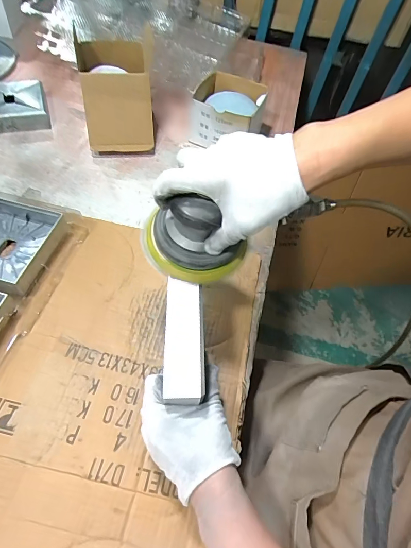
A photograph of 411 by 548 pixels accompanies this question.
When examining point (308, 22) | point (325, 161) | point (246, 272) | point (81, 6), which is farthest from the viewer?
point (308, 22)

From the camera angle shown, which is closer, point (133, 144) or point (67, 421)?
point (67, 421)

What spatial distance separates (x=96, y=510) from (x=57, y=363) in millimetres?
171

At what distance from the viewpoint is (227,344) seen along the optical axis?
0.459 m

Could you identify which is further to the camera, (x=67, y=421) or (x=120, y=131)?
(x=120, y=131)

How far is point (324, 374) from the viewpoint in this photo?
49.3 cm

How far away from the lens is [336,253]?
134.7 cm

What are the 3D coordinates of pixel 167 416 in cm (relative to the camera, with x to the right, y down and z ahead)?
(-3.4, 12.8, 29.7)

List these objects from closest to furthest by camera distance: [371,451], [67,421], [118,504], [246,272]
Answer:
[371,451] → [118,504] → [67,421] → [246,272]

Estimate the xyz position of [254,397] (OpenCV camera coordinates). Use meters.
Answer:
(0.073, 0.182, 0.488)

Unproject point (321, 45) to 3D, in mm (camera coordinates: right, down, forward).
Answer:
(447, -885, 1280)

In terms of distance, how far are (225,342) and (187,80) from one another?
2.285ft

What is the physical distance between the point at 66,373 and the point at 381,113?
435 mm

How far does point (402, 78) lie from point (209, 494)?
1.326 metres

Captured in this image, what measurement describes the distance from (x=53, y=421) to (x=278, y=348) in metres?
0.974

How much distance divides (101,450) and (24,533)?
0.314ft

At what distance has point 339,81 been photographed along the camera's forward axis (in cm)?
141.0

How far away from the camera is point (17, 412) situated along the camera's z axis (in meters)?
0.384

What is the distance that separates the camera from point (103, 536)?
0.331 metres

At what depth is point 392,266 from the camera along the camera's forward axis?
143.4cm

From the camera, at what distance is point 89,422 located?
0.386 meters

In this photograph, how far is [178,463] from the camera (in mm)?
285

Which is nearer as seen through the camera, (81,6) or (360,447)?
(360,447)
